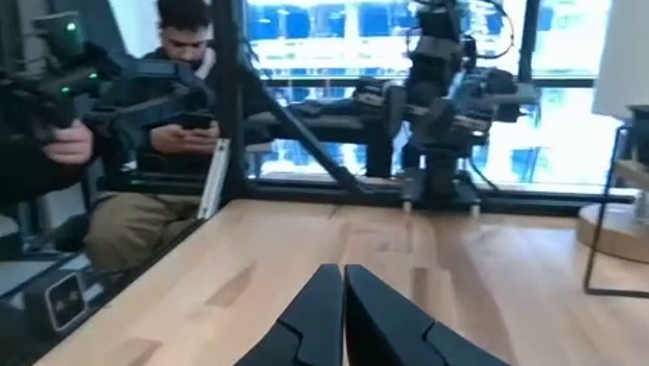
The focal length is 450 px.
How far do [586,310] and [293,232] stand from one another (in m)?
0.372

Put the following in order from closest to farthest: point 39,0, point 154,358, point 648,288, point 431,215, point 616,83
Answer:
point 154,358 → point 648,288 → point 616,83 → point 431,215 → point 39,0

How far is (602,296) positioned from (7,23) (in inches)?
85.92

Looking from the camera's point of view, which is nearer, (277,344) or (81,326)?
(277,344)

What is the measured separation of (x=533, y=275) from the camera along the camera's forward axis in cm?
52.9

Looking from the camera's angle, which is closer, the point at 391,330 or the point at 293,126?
the point at 391,330

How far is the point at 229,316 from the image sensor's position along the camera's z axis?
443 mm

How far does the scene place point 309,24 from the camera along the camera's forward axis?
320.2cm

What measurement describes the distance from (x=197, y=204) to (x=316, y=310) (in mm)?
789

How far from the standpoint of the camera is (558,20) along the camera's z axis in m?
2.380

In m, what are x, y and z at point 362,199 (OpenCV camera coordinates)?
(0.063, 0.028, 0.773)

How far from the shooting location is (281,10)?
322.9 centimetres

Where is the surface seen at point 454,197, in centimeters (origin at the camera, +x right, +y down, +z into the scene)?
(21.1, 2.4, 74.6)

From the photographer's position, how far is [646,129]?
1.438 ft

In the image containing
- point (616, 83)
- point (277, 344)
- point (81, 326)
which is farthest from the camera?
point (616, 83)

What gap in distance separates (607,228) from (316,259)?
378mm

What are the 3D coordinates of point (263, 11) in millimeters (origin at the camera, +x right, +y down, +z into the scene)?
(-443, -1221, 3267)

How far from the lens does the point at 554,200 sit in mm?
746

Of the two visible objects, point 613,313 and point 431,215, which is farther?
point 431,215

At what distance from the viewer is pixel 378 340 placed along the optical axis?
0.072 m

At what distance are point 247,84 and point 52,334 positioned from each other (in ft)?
1.617

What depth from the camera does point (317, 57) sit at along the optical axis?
325.1 centimetres

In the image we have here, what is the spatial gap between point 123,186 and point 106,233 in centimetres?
46.5
